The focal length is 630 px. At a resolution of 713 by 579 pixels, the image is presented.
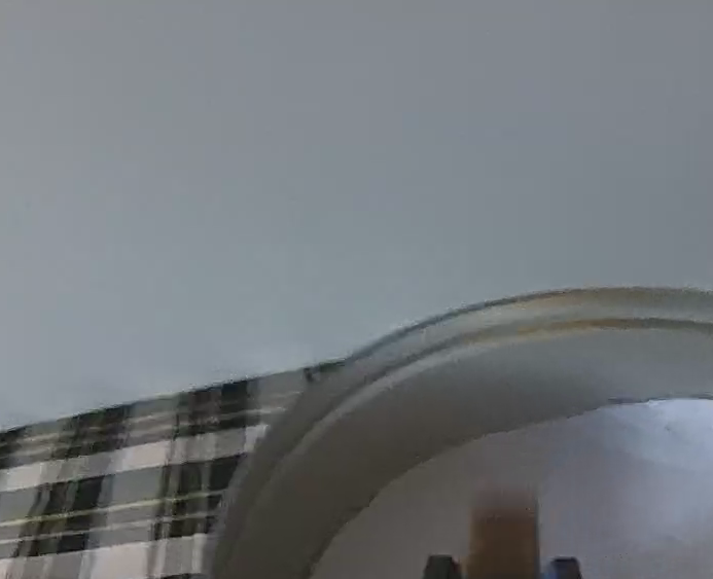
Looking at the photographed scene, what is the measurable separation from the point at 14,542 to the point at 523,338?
0.239m

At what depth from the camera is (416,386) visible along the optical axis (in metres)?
0.230

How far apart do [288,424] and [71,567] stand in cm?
12.6

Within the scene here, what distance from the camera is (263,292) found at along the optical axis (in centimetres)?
32.9

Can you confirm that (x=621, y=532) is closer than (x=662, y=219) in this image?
Yes

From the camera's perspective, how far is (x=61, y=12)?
26.6 centimetres

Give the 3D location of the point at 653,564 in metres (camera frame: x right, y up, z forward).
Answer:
(0.096, -0.089, 0.175)

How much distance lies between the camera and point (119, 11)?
271 millimetres

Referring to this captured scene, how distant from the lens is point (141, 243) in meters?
0.311

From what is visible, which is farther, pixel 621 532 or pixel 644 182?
pixel 644 182

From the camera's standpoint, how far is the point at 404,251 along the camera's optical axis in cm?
33.1

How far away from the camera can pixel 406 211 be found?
0.324m

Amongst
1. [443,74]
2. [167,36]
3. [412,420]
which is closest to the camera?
[412,420]

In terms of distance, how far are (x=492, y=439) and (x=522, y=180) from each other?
14.6 centimetres

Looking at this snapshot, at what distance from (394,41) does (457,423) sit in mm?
183

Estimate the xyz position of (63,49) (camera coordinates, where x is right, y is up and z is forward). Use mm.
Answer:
(-148, 122, 273)

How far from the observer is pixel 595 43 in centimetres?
30.2

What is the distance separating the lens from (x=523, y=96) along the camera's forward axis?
309mm

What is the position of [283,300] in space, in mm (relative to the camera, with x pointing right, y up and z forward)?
(-38, -5, 331)

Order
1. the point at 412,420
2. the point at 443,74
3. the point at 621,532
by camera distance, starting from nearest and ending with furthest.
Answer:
the point at 621,532, the point at 412,420, the point at 443,74

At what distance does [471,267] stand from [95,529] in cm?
23.0

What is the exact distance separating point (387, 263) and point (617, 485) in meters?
0.168

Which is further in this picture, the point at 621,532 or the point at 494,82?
the point at 494,82
